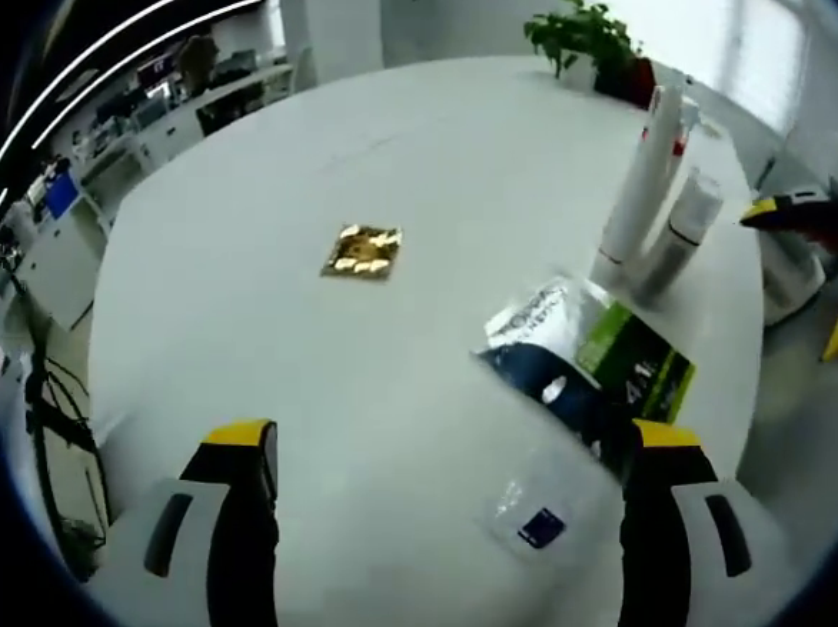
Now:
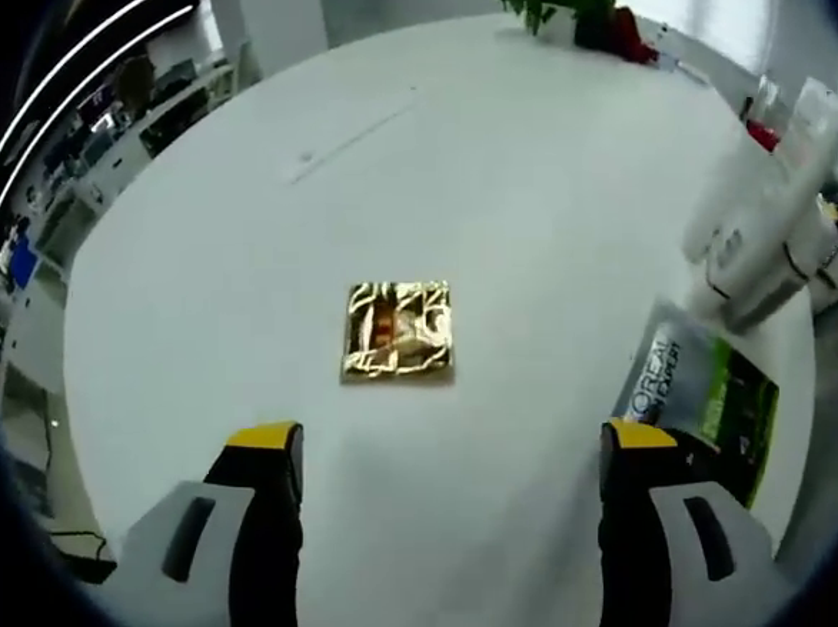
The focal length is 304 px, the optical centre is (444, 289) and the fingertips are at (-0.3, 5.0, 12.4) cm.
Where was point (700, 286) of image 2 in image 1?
[597, 255]
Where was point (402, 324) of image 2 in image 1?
[368, 248]
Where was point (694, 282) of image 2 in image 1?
[596, 253]
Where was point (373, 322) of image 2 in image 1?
[351, 244]
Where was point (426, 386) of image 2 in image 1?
[371, 282]
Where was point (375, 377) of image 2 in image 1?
[342, 274]
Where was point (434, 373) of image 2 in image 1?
[378, 276]
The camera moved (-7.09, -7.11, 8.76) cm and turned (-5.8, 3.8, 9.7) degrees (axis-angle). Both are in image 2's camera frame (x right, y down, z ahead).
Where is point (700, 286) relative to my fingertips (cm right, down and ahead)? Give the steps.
Match in image 1: (597, 255)
Lens distortion: too large to triangulate
Depth by eye ≈ 15.5 cm
Right of the camera ≈ 17.7 cm
Down from the camera ≈ -0.2 cm
From the fingertips = (right, down, depth) - fingertips = (17.7, -0.2, 15.5) - (-0.3, 5.0, 12.4) = (18.0, -5.2, 3.1) cm
Between the fingers? no
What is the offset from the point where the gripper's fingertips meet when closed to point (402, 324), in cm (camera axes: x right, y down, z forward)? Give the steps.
Match in image 1: (368, 248)
Lens distortion: small
Corrected for the turn = (368, 248) rotated by (5.8, -3.8, -9.7) degrees = (336, 231)
Parallax in y = 231 - 324 = -93 px
Pixels from centre = 231 - 289 = -58 px
Depth = (focal length · move down - pixels from centre · move ahead) / parallax = (304 · (-7.11) - (-58) · 8.76) / (-93) = (-2161.44 - (-508.08)) / (-93) = -1653.36 / (-93) = 17.8 cm
Right of the camera = (x - centre x) · depth / focal length = (402 - 444) · 17.8 / 304 = -2.5 cm
Down from the camera = (y - centre y) · depth / focal length = (324 - 289) · 17.8 / 304 = 2.0 cm
From the fingertips = (right, down, depth) - fingertips = (-2.5, 2.0, 17.8) - (-0.3, 5.0, 12.4) = (-2.2, -3.0, 5.4) cm
Between the fingers? no
